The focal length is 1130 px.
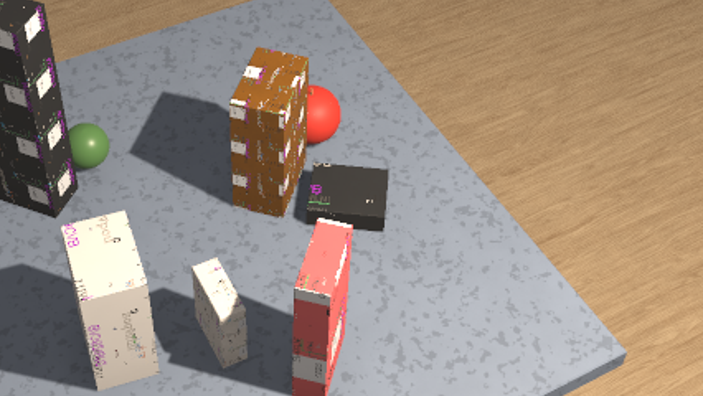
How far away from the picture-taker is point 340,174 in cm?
136.8

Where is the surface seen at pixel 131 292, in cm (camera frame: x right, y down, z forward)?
(-21.1, 9.0, 109.2)

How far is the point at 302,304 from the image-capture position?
1073 mm

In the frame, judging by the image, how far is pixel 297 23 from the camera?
1589 mm

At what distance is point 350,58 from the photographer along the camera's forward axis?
1.547 m

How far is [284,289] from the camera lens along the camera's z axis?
1290 mm

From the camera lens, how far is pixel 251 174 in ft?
4.298

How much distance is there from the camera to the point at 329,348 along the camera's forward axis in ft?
3.714

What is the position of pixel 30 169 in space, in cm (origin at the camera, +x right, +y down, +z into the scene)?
(-36.4, -3.3, 128.4)

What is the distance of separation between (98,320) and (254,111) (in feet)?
0.931

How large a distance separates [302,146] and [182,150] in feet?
0.525

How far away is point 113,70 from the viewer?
4.952 ft

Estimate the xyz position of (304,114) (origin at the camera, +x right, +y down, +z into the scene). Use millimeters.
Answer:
(-56, -99, 1338)

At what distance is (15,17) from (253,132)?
0.283m

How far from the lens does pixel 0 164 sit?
51.10 inches

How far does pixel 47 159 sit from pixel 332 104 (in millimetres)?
352
